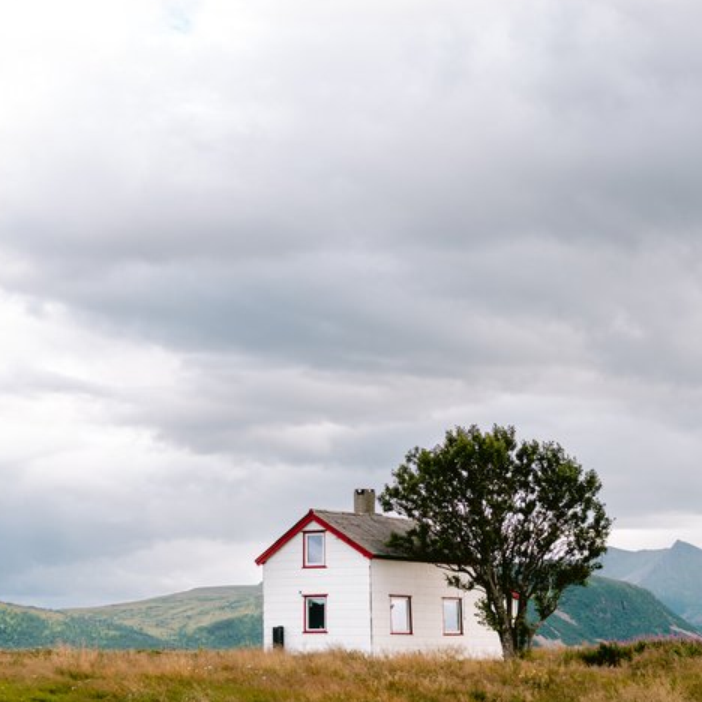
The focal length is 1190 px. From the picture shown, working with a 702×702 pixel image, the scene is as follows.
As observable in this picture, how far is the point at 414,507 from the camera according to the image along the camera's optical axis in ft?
140

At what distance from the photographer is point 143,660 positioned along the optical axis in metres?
25.3

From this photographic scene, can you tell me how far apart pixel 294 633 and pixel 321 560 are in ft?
9.45

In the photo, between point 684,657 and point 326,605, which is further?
point 326,605

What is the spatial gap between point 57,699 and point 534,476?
80.4ft

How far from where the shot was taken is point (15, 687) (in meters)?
20.3

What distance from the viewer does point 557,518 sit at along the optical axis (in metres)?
41.1

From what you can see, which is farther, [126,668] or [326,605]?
[326,605]

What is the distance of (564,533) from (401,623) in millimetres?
7614

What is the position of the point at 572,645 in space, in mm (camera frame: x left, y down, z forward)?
(-6898, 9220, 38097)

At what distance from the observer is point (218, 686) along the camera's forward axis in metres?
21.5

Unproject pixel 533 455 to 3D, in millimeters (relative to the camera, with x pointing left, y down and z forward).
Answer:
(-6231, 3582, 41323)

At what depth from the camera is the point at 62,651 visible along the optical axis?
25063mm

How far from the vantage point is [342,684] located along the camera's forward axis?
2281 cm

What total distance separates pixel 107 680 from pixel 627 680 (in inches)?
437

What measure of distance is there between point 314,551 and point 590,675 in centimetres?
1947

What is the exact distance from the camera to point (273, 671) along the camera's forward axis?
2528cm

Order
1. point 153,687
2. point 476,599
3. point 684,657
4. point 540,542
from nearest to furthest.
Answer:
point 153,687 < point 684,657 < point 540,542 < point 476,599

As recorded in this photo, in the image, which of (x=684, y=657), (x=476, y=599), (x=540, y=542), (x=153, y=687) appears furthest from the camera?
(x=476, y=599)

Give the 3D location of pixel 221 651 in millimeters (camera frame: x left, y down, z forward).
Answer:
(3283, 7588, 30314)

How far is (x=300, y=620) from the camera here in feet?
146

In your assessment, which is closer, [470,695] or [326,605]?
[470,695]

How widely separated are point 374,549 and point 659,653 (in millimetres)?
13989
